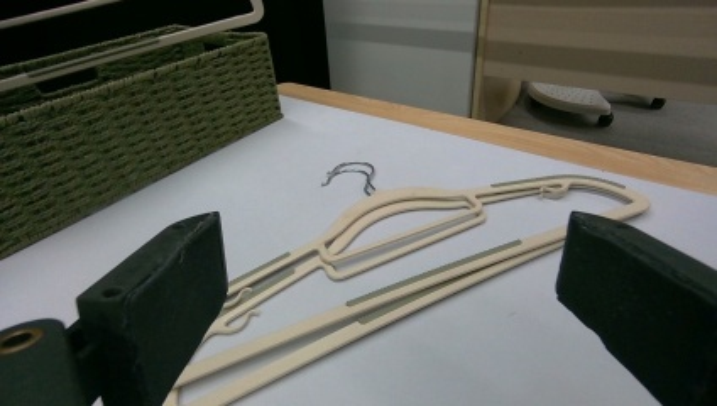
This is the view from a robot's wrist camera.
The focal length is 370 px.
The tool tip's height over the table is 15 centimetres.
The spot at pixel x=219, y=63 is 10 centimetres above the table.
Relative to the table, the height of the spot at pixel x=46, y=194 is 4 centimetres.
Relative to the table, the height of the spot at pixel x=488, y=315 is 0 centimetres.
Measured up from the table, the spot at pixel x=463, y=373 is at 0 centimetres.
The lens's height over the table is 22 centimetres.
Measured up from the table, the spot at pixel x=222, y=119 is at 4 centimetres.
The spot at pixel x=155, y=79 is 11 centimetres above the table.
